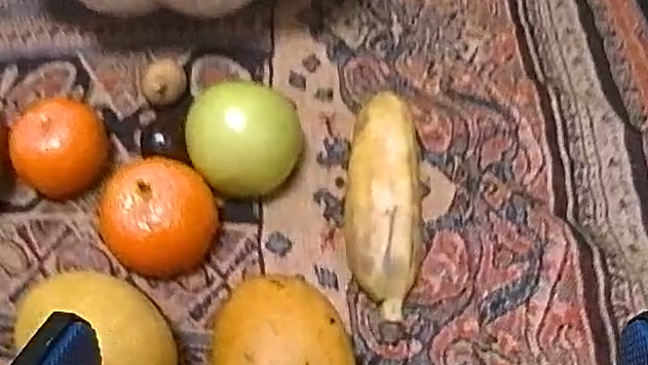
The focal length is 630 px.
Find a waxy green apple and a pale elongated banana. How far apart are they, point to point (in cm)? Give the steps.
Waxy green apple: at (243, 139), depth ~ 24.5 cm
Pale elongated banana: at (385, 206), depth ~ 23.9 cm
Difference across the image ~ 6.1 cm
Depth difference = 24.5 - 23.9 = 0.6 cm
Straight-line distance = sqrt(difference across the image**2 + depth difference**2) = sqrt(6.1**2 + 0.6**2) = 6.1 cm
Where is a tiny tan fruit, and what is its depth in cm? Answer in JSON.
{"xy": [164, 79], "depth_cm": 29.1}
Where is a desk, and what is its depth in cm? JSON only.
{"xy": [555, 144], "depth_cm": 27.6}
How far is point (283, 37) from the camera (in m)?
0.326
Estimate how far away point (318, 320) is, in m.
0.203
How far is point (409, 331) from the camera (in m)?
0.231
